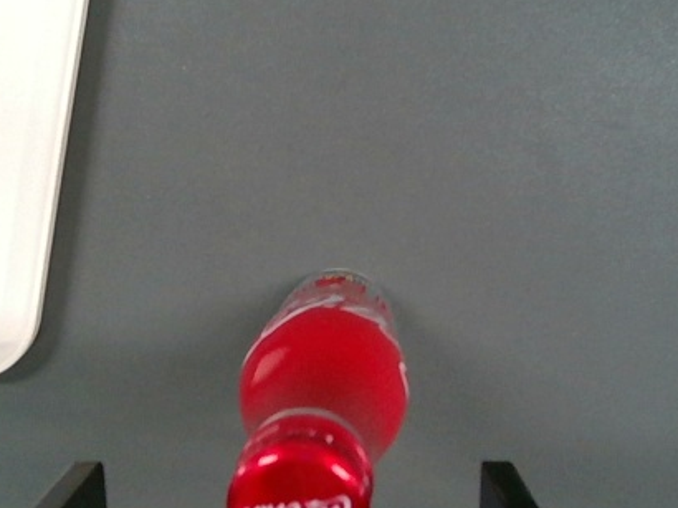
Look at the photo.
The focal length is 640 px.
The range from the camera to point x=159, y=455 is 311 mm.
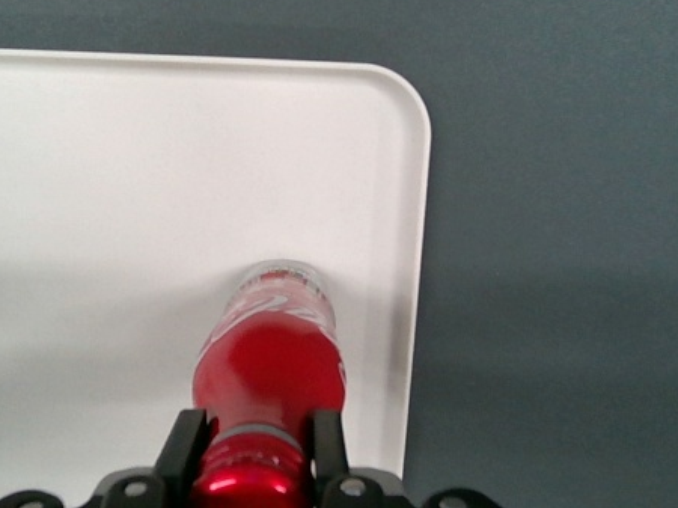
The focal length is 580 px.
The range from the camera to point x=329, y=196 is 301 mm.
